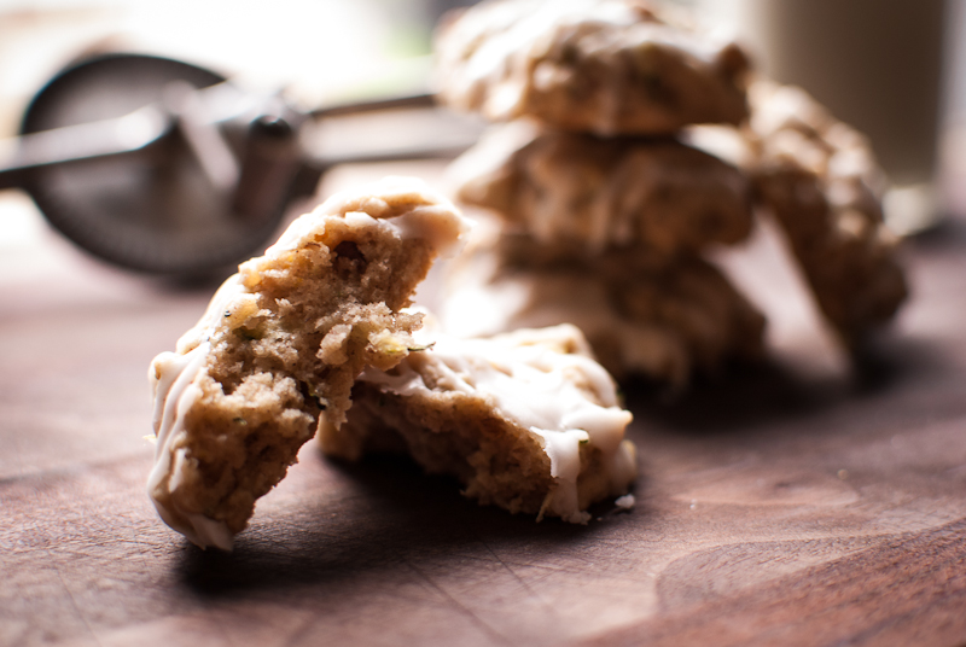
- I want to know how far the glazed cookie top at pixel column 604, row 190 is from the camera.
- about 0.269m
- 0.4m: is the broken cookie half at pixel column 290, row 351 farther than that from the camera?
- no
- closer one? the spot at column 376, row 555 / the spot at column 75, row 159
- the spot at column 376, row 555
- Say the depth of the spot at column 336, row 520.
- about 0.214m
- If I drew a straight line from the glazed cookie top at pixel column 604, row 190 to the broken cookie half at pixel column 290, row 351, how long would it be?
- about 0.091m
